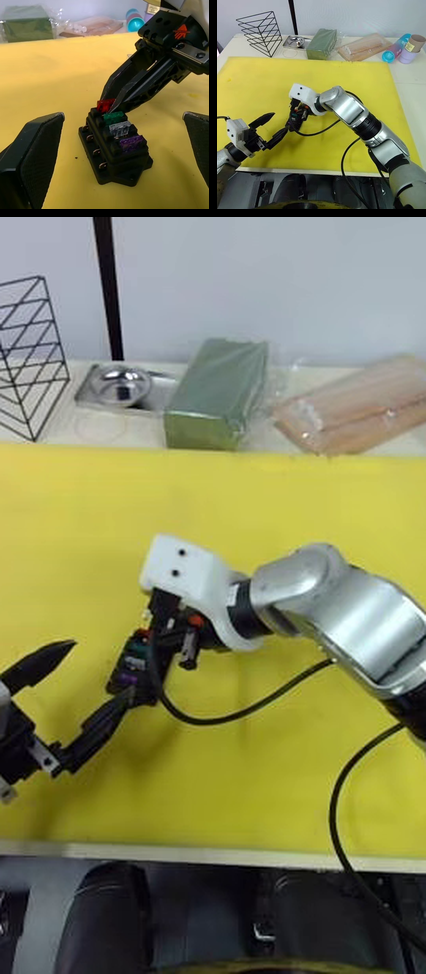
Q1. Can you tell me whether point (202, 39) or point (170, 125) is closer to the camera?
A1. point (202, 39)

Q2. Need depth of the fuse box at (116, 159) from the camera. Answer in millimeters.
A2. 133 millimetres.

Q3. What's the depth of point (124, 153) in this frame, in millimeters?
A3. About 135 millimetres.

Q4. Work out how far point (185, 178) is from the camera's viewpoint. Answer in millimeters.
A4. Approximately 154 millimetres.

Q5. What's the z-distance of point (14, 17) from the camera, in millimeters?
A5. It's about 382 millimetres away.

